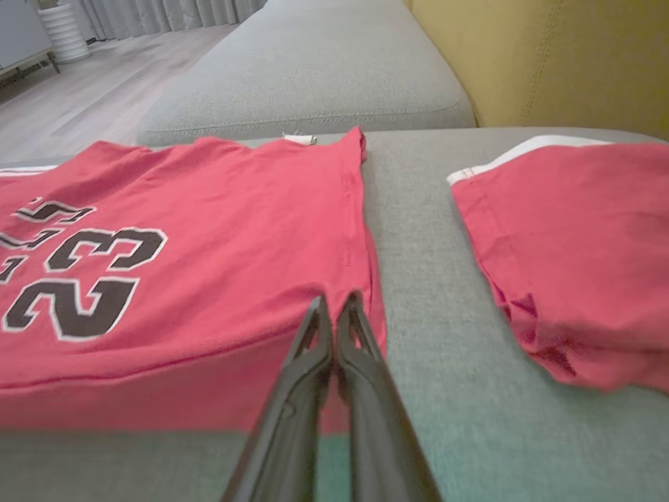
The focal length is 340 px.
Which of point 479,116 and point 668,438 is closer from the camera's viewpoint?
point 668,438

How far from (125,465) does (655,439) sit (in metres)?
0.222

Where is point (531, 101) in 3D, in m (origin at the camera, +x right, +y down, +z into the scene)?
(0.255, -0.194, 0.459)

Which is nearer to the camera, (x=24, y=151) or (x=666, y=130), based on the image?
(x=666, y=130)

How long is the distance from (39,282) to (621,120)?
627 millimetres

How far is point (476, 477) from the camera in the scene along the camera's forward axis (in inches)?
4.98

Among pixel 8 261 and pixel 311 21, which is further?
pixel 311 21

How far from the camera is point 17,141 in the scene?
1.552 m

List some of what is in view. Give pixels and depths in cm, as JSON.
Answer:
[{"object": "garment", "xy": [196, 208], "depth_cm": 25.4}]

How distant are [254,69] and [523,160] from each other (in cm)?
54.1

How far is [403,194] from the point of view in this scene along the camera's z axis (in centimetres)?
26.1

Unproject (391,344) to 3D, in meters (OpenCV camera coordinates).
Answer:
(0.028, 0.046, 0.167)

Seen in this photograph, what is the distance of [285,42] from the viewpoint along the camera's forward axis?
749 millimetres

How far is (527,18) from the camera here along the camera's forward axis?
42.7 cm

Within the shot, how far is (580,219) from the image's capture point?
182 mm

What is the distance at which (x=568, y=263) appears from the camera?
169 millimetres

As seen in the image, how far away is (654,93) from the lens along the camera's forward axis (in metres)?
0.421

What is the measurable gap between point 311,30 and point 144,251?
0.799 m
